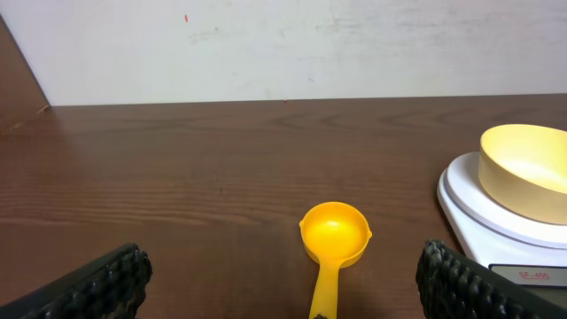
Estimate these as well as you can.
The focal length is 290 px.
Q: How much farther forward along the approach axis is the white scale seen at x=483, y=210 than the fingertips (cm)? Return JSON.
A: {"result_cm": 15.4}
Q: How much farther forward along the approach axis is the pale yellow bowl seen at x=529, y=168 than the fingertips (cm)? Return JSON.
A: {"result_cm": 20.5}
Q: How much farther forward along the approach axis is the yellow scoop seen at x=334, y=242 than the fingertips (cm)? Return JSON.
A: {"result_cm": 14.8}
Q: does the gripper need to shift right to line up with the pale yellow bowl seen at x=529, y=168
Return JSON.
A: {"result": true}
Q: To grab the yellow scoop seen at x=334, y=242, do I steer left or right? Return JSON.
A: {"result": "right"}
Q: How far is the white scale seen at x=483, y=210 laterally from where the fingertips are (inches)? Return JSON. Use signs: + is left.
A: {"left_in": -7.4}
